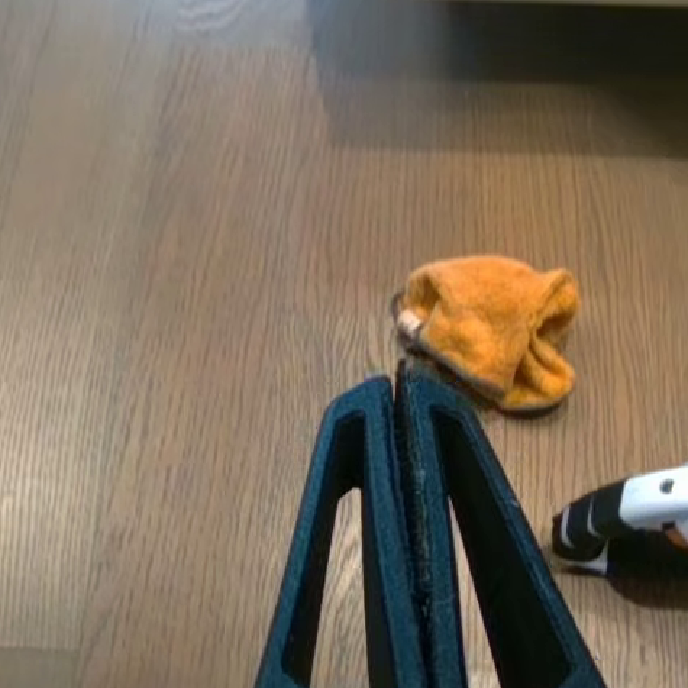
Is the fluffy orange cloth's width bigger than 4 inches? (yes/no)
Yes
